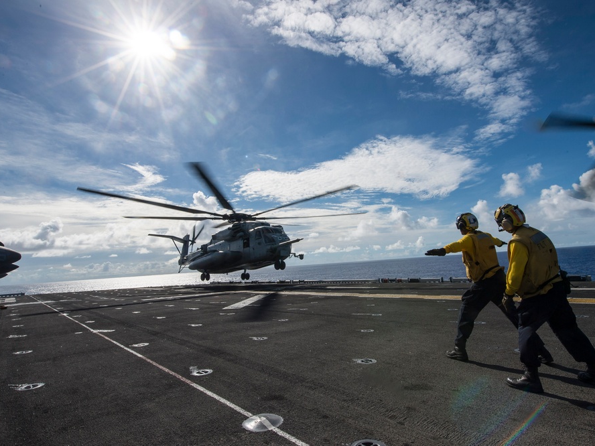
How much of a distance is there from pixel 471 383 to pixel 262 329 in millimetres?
6389

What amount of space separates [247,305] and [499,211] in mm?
14290

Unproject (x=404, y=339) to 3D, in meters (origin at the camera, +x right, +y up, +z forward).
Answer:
(2.41, -2.64, 7.32)

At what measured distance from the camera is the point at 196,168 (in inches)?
920

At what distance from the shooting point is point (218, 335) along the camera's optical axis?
901cm

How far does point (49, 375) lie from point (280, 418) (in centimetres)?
514

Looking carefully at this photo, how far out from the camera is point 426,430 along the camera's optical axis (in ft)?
10.8

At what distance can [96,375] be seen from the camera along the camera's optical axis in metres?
6.04

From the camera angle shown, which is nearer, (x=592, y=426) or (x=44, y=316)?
(x=592, y=426)

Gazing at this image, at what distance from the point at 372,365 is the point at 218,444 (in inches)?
122

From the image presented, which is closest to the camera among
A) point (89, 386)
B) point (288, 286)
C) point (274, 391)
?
point (274, 391)

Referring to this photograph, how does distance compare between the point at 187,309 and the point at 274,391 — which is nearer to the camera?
the point at 274,391

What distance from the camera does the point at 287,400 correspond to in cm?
428

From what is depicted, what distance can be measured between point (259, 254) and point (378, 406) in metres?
28.2

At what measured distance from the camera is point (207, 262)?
3488 centimetres

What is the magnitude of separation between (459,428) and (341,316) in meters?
8.24

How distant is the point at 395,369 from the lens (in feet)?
17.4

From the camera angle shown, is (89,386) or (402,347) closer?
(89,386)

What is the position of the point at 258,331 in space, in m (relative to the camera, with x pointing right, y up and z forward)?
(-1.13, -3.13, 9.50)

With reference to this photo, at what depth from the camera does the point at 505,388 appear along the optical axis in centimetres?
430

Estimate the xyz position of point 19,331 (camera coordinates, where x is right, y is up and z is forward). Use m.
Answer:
(-10.37, -4.08, 12.56)

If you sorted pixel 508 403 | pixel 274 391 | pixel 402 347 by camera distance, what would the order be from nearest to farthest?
pixel 508 403
pixel 274 391
pixel 402 347

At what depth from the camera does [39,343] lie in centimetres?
965
